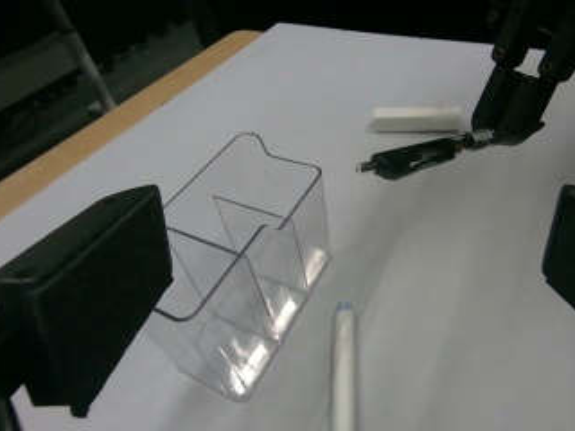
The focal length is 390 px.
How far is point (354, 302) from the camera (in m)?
0.279
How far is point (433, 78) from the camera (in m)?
0.481
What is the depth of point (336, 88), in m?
0.486
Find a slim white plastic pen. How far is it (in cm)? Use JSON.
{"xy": [344, 387], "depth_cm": 22.8}
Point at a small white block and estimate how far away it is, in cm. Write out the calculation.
Position in the image: (394, 119)
Edge pixels: (374, 118), (460, 118)
Apparent size = 460 - 374 = 86 px
Real size ≈ 8.6 cm
Depth = focal length * real size / apparent size = 390 * 8.6 / 86 = 39.0 cm
